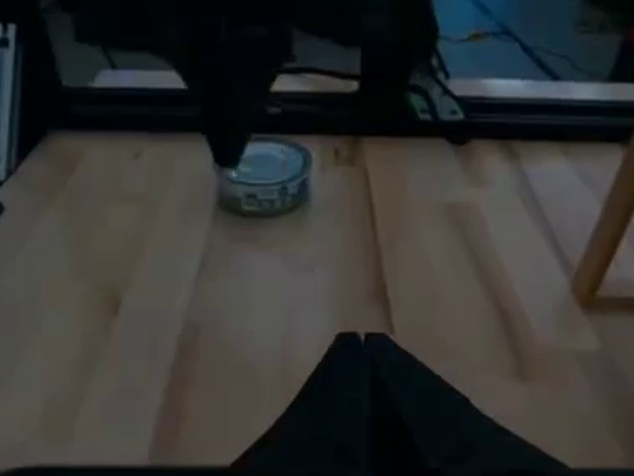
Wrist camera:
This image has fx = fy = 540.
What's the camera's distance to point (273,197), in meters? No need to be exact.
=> 0.46 meters
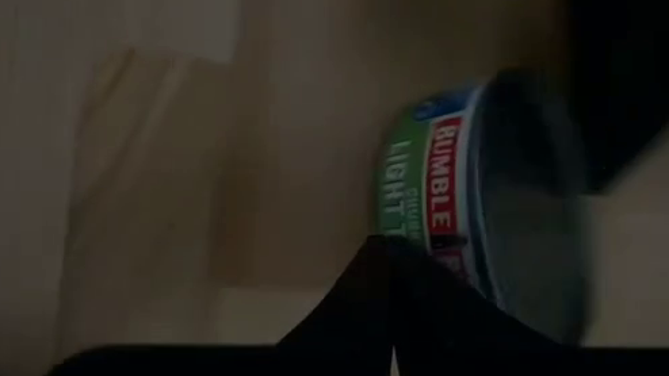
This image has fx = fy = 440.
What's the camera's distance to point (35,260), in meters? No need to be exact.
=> 0.14 meters
